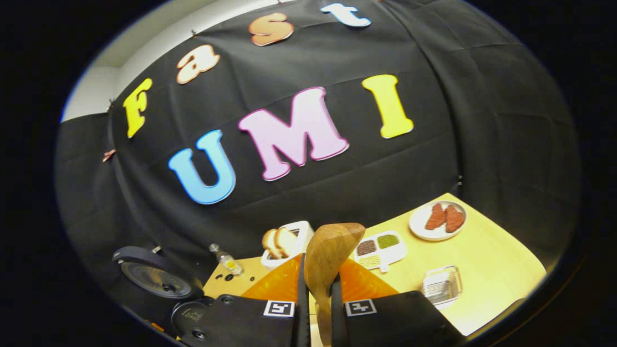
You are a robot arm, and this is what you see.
Prompt: What's nearer the camera in this picture, the wooden spoon at 330,259 or point 353,134?
Response: The wooden spoon at 330,259

Prompt: What's the z-distance of point 197,251 from the camera?
Response: Approx. 0.776m

Prompt: how much behind point 279,251 is point 178,138
Response: Approx. 0.195m

Prompt: Estimate the extra distance from the camera to point 333,177 compared with point 338,287.
Response: Approx. 0.636m

Prompt: Find the depth of point 187,259.
Response: Approx. 0.792m

Prompt: The wooden spoon at 330,259 from point 178,138, distance?
Response: Approx. 0.862m

